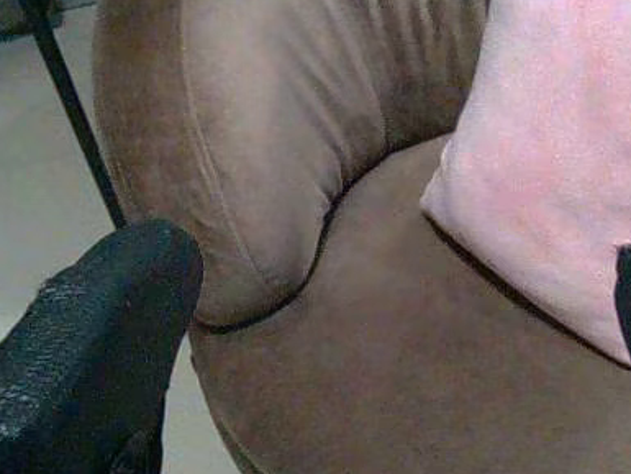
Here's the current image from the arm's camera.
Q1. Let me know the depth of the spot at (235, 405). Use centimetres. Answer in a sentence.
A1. The photo places the spot at (235, 405) at a depth of 60.2 cm.

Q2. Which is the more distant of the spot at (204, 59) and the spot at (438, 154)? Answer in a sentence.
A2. Ranking the spot at (204, 59) and the spot at (438, 154) by depth, the farther comes out as the spot at (438, 154).

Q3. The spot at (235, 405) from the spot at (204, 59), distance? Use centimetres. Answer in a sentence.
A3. Between the spot at (235, 405) and the spot at (204, 59), the distance is 29.8 cm.

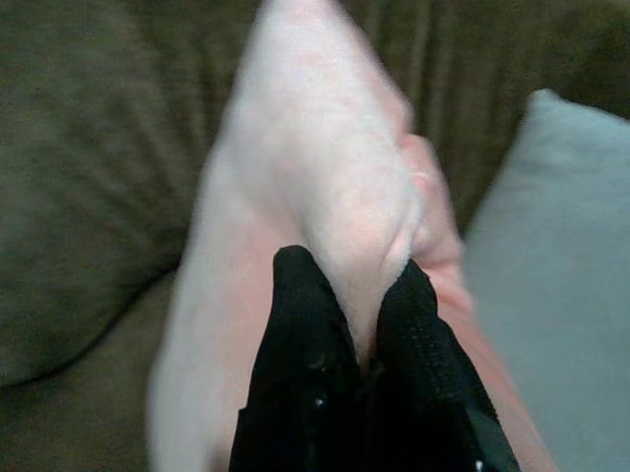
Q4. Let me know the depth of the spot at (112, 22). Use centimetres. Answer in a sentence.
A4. The photo places the spot at (112, 22) at a depth of 34.8 cm.

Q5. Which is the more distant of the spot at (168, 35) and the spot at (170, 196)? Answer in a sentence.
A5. Ranking the spot at (168, 35) and the spot at (170, 196) by depth, the farther comes out as the spot at (170, 196).

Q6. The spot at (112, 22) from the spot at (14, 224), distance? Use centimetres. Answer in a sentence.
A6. Between the spot at (112, 22) and the spot at (14, 224), the distance is 19.6 cm.

